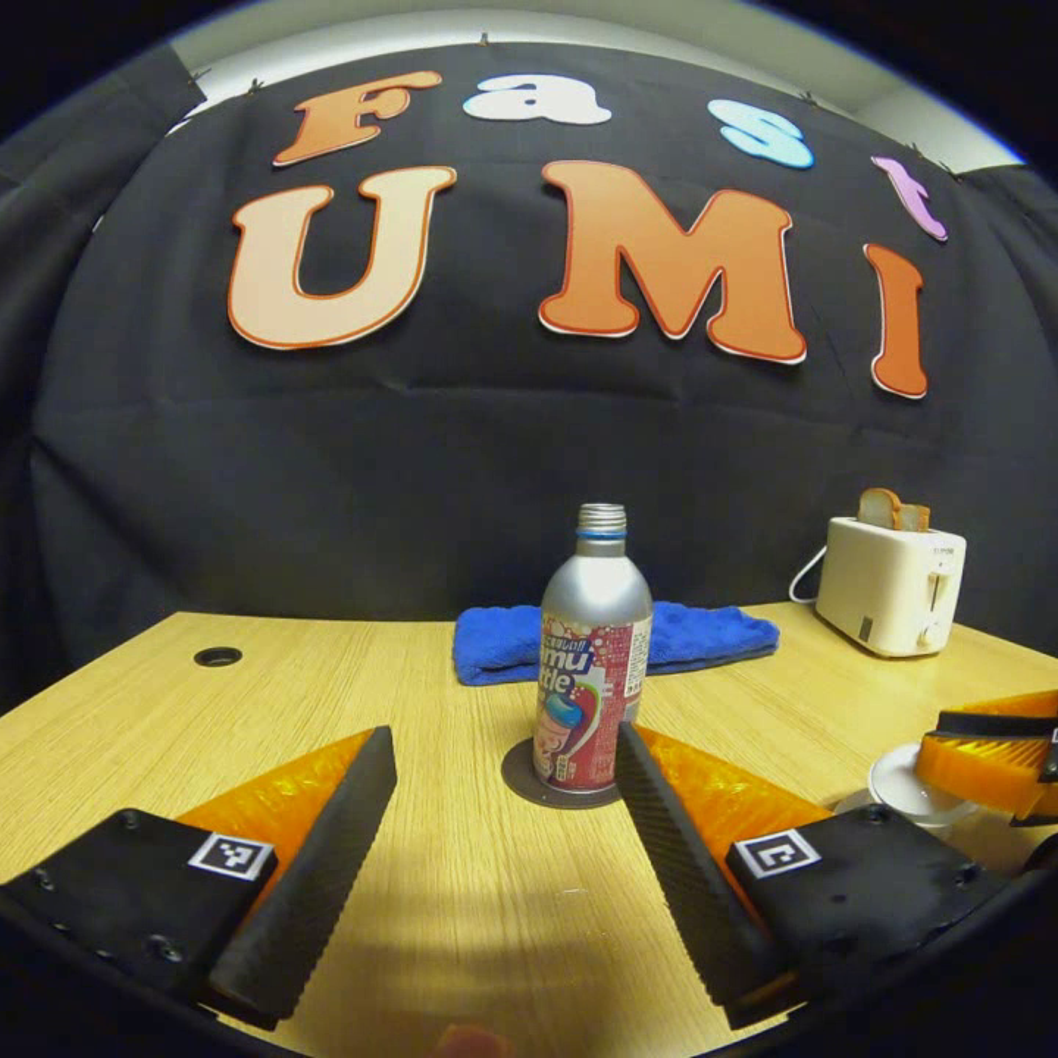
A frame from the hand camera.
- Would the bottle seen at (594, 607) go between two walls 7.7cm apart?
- yes
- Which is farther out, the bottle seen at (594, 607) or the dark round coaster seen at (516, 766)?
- the dark round coaster
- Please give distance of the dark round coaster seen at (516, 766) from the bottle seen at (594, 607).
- 15.9cm
